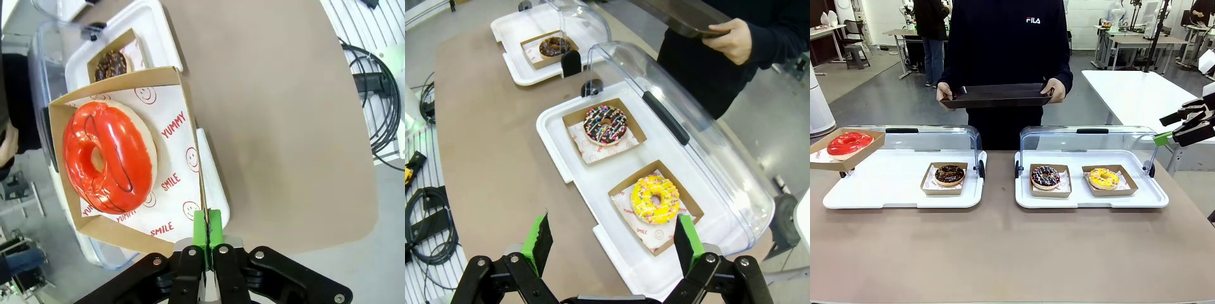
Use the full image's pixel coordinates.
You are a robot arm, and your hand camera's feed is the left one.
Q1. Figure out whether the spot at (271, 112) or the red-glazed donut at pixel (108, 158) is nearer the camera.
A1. The red-glazed donut at pixel (108, 158), by the look of it.

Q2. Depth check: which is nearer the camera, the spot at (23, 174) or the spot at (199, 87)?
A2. Should be the spot at (199, 87).

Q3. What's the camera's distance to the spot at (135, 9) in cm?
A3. Roughly 36cm from the viewpoint.

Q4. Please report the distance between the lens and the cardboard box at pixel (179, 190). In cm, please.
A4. Estimated at 18cm.

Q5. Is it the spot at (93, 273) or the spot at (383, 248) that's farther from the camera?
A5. The more distant is the spot at (93, 273).

